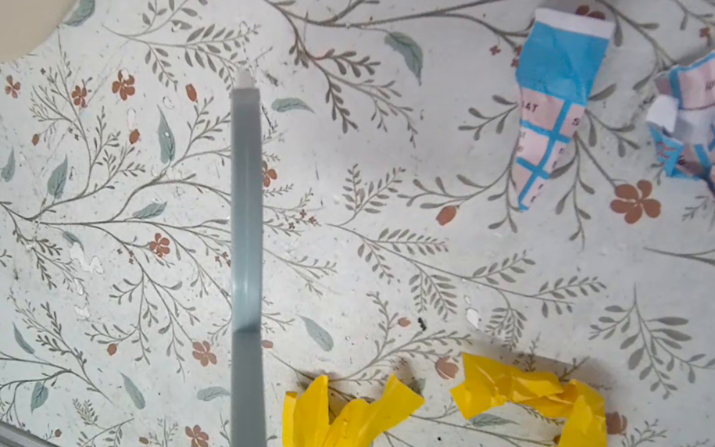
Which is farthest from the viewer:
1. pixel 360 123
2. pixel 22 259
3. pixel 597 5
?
pixel 22 259

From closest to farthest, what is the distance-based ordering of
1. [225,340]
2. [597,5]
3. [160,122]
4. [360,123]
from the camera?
[597,5], [360,123], [160,122], [225,340]

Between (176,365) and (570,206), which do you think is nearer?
(570,206)

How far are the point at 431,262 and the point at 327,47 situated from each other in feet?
0.389

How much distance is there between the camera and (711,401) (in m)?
0.274

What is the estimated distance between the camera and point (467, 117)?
0.272 metres

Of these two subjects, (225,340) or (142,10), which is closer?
(142,10)

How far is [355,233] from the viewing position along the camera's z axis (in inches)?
11.65

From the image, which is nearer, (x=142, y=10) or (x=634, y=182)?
(x=634, y=182)

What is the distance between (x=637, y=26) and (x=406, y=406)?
0.660ft

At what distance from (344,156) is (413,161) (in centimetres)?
3.6

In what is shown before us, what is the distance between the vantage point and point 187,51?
0.296 metres

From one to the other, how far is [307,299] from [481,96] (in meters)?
0.138

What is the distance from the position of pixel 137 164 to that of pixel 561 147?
235mm

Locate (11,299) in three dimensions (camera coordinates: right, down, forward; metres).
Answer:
(-0.272, 0.055, 0.367)

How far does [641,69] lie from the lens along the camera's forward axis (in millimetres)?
254

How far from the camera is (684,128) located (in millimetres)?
250

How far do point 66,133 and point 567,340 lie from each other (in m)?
0.319

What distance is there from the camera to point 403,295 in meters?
0.297

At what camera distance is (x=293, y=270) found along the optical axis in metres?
0.309

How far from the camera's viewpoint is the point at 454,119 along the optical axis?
0.897 feet

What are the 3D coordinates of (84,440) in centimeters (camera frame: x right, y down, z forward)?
(-21.9, 16.3, 37.9)

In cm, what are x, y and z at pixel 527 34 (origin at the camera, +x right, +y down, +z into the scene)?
(7.2, -7.8, 26.1)
